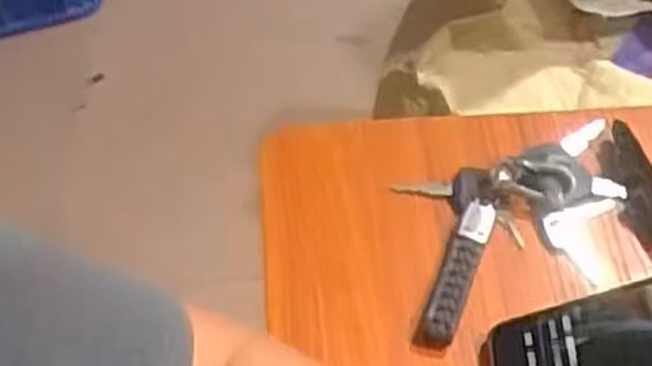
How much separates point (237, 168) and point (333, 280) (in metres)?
0.845

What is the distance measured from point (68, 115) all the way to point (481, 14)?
70.5cm

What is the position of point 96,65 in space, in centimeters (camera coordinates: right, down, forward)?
(-33.4, -17.2, 135.1)

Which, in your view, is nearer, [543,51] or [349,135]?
[349,135]

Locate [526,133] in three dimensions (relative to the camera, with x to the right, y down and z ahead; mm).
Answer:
(119, -29, 532)

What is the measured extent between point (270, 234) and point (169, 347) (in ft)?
0.528

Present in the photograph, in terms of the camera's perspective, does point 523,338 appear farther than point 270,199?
No

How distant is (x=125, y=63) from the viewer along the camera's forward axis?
133.0 cm

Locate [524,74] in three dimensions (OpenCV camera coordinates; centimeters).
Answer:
(20.7, -11.3, 93.3)

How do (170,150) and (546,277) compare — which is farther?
(170,150)

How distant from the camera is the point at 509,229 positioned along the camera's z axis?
0.468 metres

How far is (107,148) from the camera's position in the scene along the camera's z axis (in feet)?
4.378

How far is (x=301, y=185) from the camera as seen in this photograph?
18.95 inches

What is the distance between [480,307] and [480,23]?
19.57 inches

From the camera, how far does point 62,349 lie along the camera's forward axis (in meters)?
0.284

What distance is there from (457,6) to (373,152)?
16.95 inches

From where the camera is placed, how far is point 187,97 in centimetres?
130.6

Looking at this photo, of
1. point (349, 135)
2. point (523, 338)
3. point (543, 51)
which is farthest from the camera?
point (543, 51)

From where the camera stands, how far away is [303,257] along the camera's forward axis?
46.5 cm

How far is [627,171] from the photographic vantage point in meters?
0.479

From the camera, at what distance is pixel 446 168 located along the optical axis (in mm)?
485

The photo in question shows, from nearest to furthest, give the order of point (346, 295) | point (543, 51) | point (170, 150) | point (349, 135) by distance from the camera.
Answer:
1. point (346, 295)
2. point (349, 135)
3. point (543, 51)
4. point (170, 150)

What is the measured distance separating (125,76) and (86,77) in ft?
0.193
